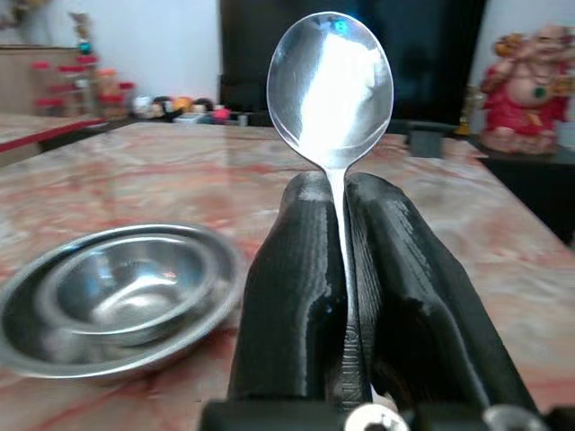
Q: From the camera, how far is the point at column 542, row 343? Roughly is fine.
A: 256 millimetres
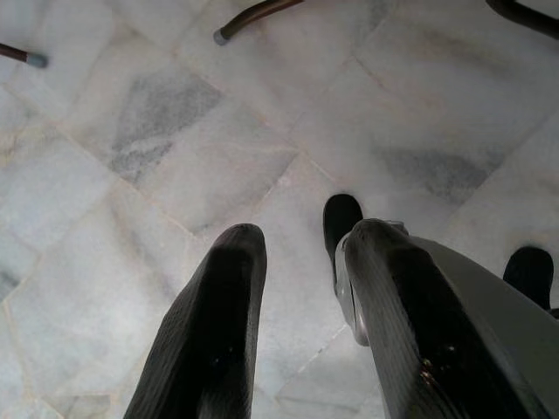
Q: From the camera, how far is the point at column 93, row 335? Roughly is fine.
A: 699 millimetres
